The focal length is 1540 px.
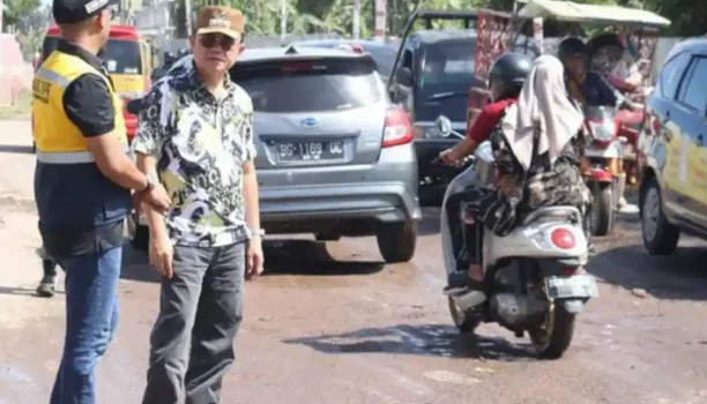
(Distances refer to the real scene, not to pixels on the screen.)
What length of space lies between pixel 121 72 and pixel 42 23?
49.2 m

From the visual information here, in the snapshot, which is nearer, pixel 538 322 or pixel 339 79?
pixel 538 322

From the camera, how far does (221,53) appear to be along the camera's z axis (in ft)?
20.9

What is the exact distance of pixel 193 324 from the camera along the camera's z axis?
655cm

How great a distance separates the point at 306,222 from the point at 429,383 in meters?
3.88

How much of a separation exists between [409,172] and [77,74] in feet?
21.0

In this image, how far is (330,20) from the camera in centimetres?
7924

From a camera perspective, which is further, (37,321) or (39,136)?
(37,321)

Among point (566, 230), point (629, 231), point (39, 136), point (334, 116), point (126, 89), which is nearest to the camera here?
point (39, 136)

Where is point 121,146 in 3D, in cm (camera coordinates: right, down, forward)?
(-89, -21, 590)

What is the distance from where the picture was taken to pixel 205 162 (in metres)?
6.41

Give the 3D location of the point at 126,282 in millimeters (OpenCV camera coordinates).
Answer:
(-1742, 616, 11838)

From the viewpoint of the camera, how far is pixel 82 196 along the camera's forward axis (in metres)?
5.89

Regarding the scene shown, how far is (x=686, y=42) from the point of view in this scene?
45.1 feet

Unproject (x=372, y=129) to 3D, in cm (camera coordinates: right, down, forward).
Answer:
(15, -56, 1186)

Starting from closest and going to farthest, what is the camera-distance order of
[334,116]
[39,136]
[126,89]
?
1. [39,136]
2. [334,116]
3. [126,89]

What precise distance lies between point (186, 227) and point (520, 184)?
9.13 ft

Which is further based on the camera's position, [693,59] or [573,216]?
[693,59]

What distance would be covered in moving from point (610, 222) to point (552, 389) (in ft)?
22.6

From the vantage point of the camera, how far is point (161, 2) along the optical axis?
66.4 meters

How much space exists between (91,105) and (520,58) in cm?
380

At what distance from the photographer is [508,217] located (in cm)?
865

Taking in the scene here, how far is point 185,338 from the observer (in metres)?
6.39
